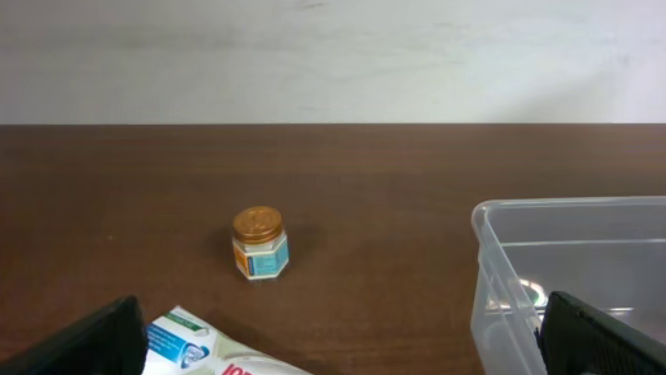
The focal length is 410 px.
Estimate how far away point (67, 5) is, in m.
0.549
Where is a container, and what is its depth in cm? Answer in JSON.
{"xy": [648, 254], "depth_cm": 28.8}
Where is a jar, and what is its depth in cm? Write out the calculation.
Location: (259, 235)
Opposite edges: (260, 206), (260, 279)
Apparent size = 279 - 206 = 73 px
True size ≈ 5.9 cm
Depth = focal length * true size / apparent size = 410 * 5.9 / 73 = 33.1 cm
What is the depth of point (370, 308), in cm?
32.0
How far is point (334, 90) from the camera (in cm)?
60.8
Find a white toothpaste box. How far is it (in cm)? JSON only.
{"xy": [202, 366], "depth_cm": 23.8}
